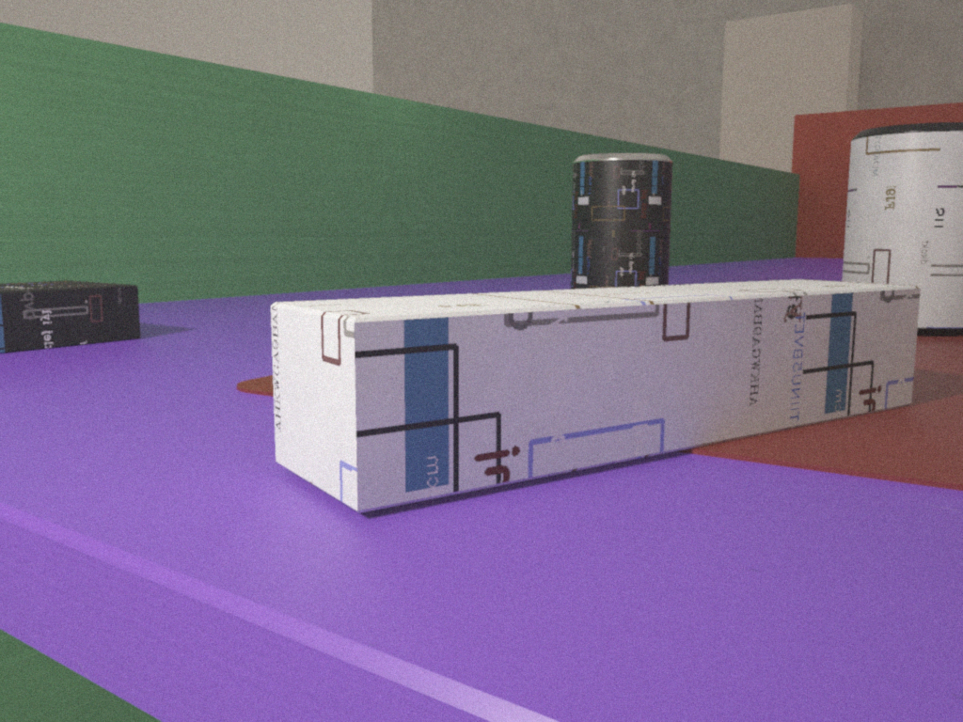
closer to camera: the box at 570,378 or the can at 621,220? -> The box.
The spot at 844,646 is how far from the camera? A rough figure will do. Write numbers in words. -> One hundred fifteen millimetres.
Let me know whether the spot at 923,276 is farther from the camera than 900 millimetres. Yes or no? -> No.
